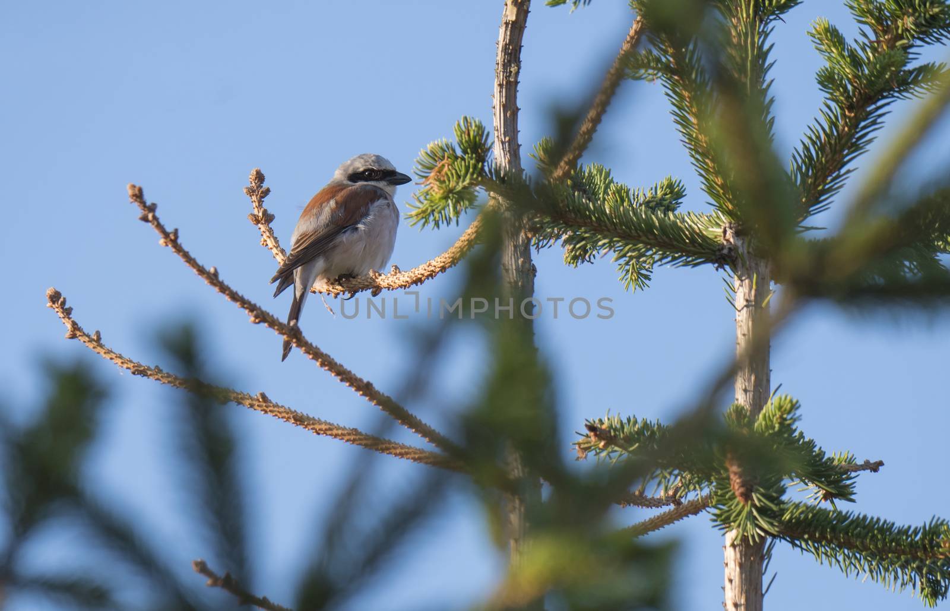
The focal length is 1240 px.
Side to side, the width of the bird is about 0.065 m.
